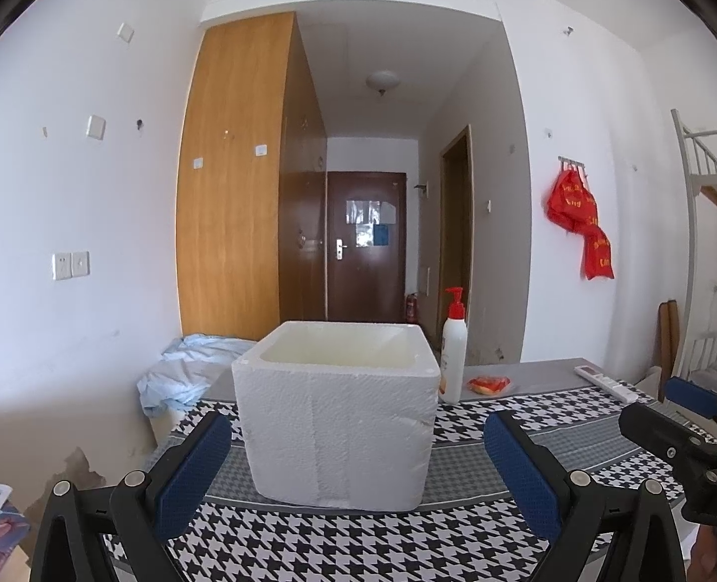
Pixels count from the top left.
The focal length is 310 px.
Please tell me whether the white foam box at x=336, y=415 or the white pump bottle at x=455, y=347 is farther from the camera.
Farther: the white pump bottle

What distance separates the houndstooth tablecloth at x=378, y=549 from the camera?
I'd say 0.204 m.

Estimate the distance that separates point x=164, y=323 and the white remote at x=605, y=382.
About 1.751 m apart.

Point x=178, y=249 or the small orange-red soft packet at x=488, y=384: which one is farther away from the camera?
Point x=178, y=249 is the farther one.

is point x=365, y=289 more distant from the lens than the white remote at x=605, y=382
Yes

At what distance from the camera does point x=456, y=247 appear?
2.881 m.

